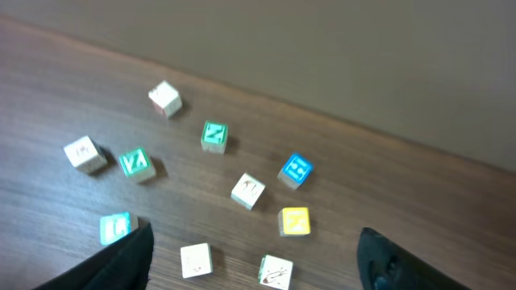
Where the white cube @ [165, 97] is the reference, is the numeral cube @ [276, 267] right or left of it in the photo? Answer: right
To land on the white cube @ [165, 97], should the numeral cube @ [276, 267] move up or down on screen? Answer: up
